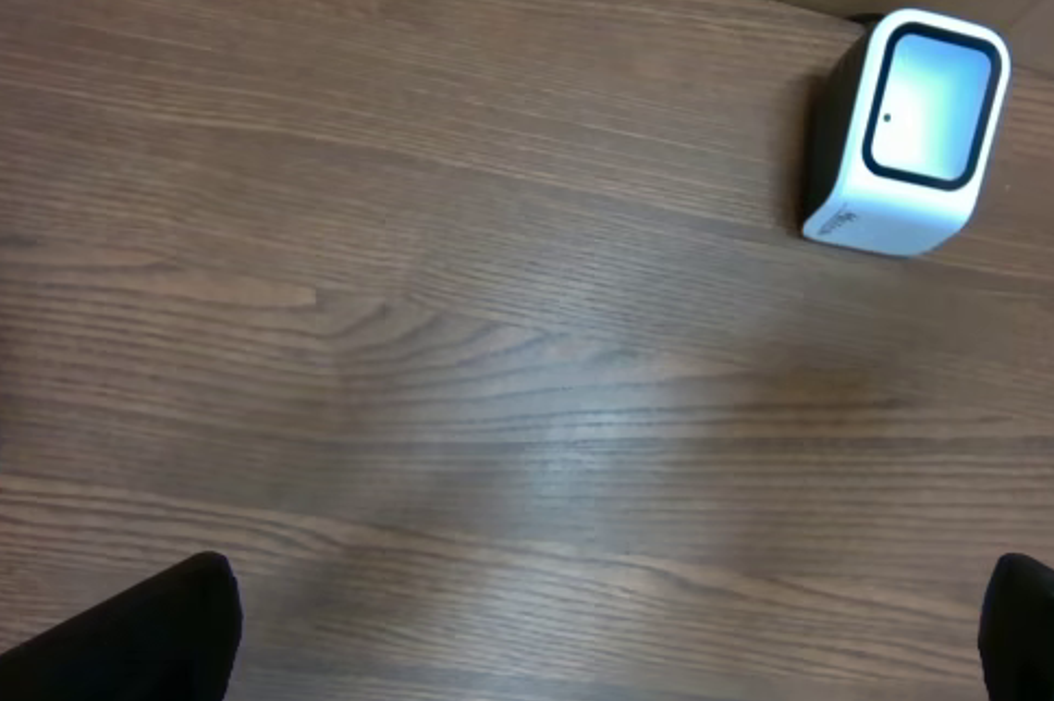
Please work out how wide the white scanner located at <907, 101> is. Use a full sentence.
The white scanner located at <907, 101> has a width of 10.9 cm.
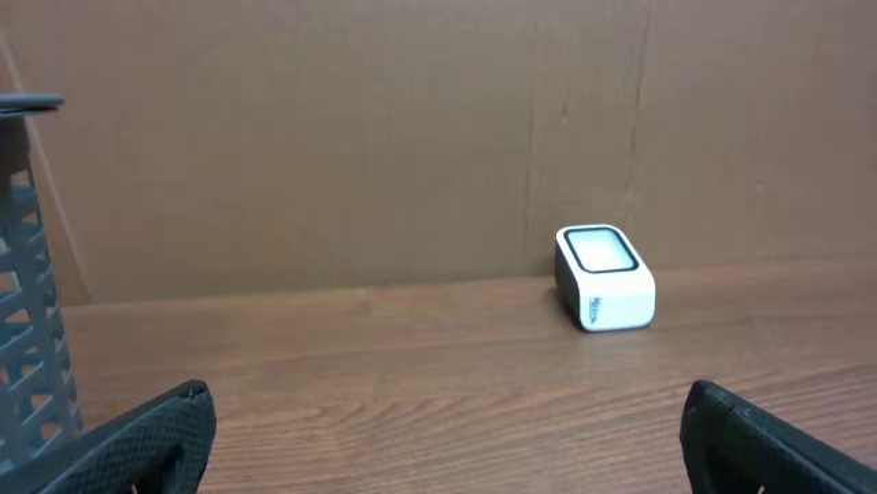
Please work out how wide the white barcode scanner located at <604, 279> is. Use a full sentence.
The white barcode scanner located at <604, 279> has a width of 11.3 cm.
